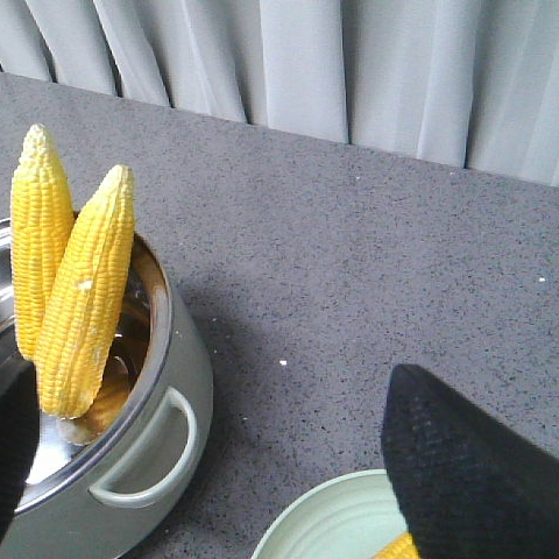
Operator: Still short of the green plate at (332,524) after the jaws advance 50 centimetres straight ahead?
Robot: nope
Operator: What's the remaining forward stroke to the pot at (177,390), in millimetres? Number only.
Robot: 199
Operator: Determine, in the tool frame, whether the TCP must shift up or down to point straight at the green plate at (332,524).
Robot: down
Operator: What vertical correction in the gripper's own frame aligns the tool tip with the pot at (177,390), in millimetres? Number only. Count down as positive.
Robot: 130
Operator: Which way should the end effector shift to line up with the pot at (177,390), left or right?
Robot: left
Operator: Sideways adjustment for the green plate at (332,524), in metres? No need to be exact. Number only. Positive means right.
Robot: 0.08
